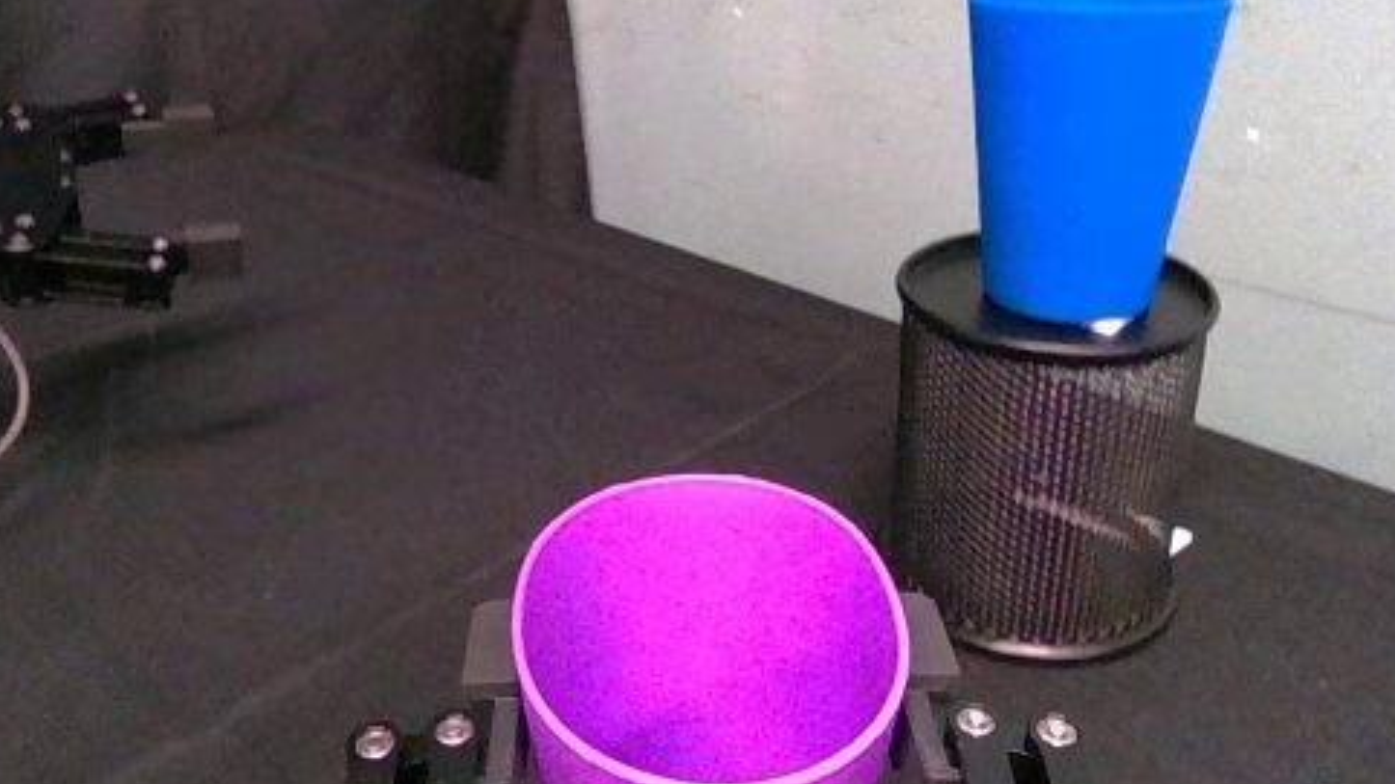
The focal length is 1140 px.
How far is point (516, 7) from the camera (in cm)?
103.6
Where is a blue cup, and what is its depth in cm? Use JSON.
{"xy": [1095, 151], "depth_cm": 27.2}
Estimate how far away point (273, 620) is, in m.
0.350
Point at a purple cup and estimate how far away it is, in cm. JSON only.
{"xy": [710, 707], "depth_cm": 17.5}
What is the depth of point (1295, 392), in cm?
66.9
